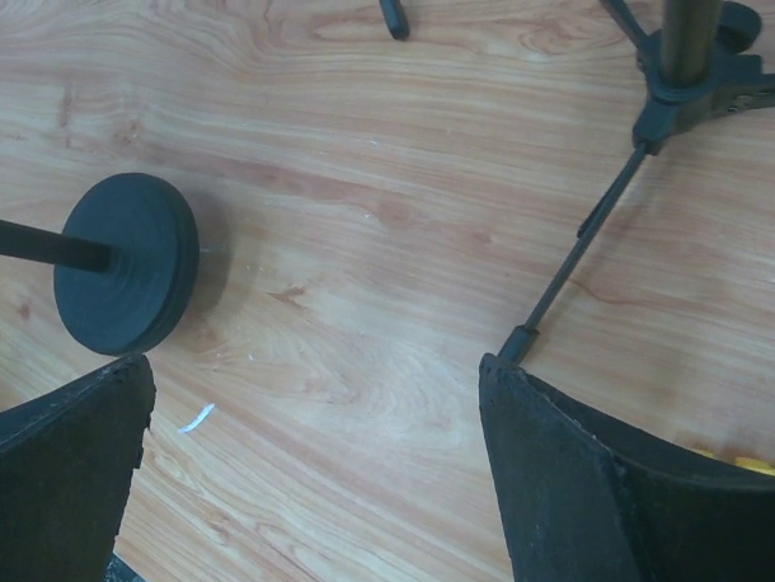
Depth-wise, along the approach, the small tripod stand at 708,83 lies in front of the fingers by nine centimetres.
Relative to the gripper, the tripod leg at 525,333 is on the right.
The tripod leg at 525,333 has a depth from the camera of twenty-three centimetres.
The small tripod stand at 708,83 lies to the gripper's right.
